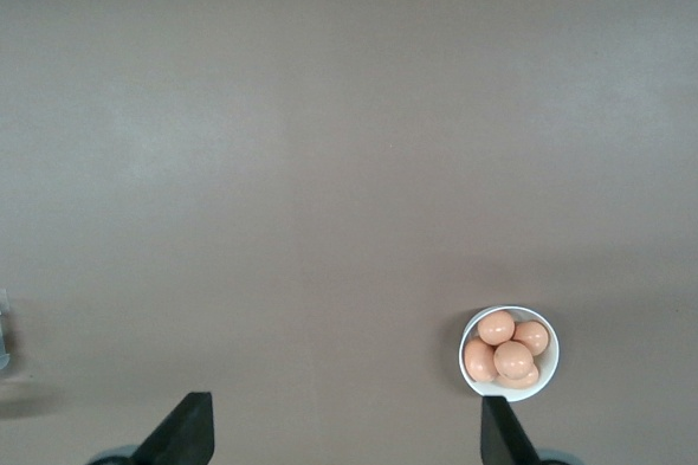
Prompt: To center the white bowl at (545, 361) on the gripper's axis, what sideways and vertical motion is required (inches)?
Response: right: 8.3 inches, then down: 5.2 inches

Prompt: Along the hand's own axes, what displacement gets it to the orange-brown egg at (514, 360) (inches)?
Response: right: 6.4 inches, then down: 4.6 inches, then forward: 13.3 inches

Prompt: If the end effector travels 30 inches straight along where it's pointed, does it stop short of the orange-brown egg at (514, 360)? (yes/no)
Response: no

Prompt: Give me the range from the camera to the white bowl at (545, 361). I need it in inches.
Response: 21.5 inches

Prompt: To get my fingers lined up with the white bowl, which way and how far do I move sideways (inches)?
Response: right: 8.3 inches

